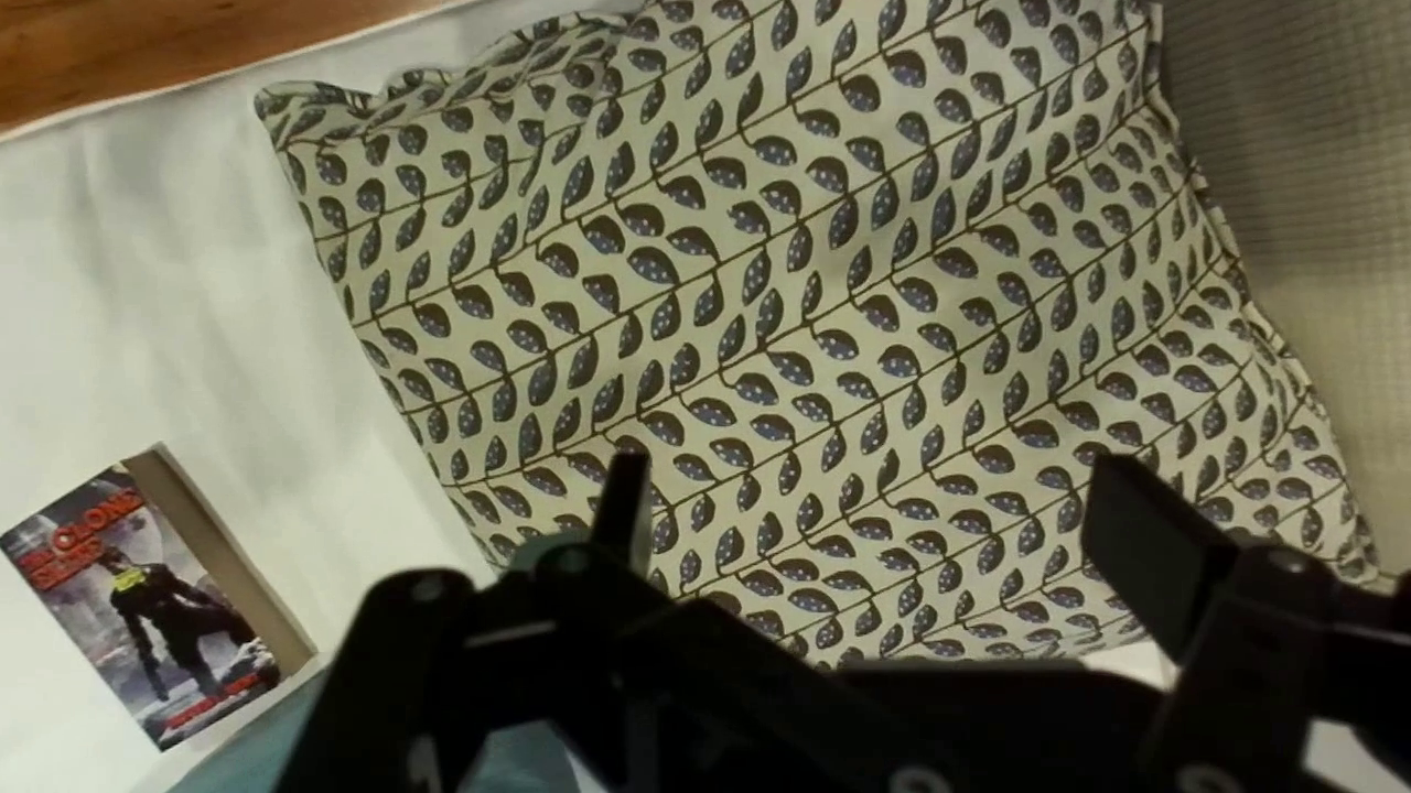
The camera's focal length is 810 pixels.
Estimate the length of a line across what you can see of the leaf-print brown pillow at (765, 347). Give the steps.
Actual size ≈ 41.5 cm
Opposite edges: (408, 428), (1235, 242)
Size in the image = √((1235 - 408)² + (428 - 242)²) = 848 px
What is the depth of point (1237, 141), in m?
0.420
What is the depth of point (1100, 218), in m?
0.365
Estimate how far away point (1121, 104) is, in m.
0.366
